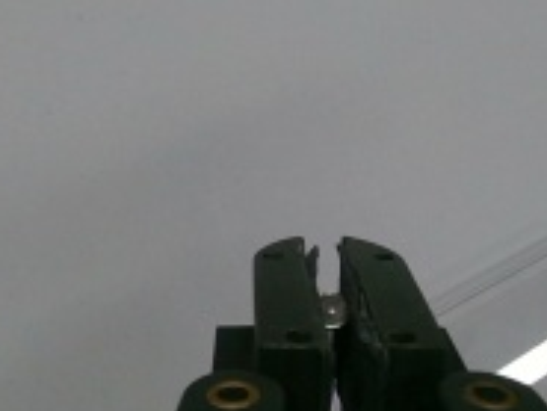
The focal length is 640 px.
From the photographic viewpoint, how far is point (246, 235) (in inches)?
7.01

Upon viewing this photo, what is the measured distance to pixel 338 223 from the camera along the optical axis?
18.0 centimetres

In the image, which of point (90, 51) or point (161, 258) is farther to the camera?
point (90, 51)

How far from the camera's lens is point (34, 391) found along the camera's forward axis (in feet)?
0.492

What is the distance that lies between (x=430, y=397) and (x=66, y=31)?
0.199m

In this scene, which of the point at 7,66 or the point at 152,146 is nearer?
the point at 152,146

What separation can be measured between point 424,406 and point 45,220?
0.442 ft

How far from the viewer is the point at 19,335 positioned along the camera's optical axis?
0.159m

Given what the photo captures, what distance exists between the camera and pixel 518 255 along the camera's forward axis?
0.174 metres

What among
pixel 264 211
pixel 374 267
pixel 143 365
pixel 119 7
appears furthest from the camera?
pixel 119 7

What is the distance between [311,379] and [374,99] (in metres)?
0.145

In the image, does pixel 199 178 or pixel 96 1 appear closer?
pixel 199 178

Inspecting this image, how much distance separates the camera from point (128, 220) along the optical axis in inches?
7.12

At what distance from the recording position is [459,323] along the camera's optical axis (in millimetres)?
161

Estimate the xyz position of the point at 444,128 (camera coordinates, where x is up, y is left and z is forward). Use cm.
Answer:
(2.3, -5.3, 20.2)

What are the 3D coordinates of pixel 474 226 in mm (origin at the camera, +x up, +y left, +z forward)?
(-6, -56, 180)

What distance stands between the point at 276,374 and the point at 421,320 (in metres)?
0.021

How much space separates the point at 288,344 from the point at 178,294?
0.303 ft

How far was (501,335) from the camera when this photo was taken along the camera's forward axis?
6.26 inches

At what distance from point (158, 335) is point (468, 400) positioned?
103 millimetres

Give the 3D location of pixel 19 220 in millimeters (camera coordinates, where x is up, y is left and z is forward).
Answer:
(-4, 73, 181)

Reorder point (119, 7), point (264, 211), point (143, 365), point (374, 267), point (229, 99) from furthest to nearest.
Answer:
point (119, 7) > point (229, 99) > point (264, 211) > point (143, 365) > point (374, 267)

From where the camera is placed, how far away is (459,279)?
16.9 centimetres
